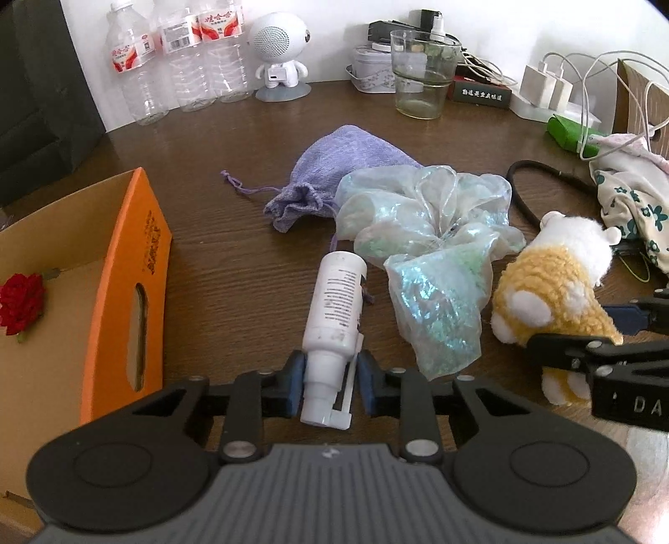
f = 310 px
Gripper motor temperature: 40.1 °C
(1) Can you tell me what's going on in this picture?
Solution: A black robot gripper reaches over a dark wooden table toward a small white bottle, with a purple pouch, a shimmery sheer bundle, a plush toy, an orange box and other items around it.
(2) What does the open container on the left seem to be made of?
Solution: It seems to be made of cardboard.
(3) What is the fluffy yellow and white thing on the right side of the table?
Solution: A plush toy animal
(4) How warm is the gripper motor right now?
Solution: 40.1 °C
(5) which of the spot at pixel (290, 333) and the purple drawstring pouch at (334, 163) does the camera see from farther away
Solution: The purple drawstring pouch at (334, 163).
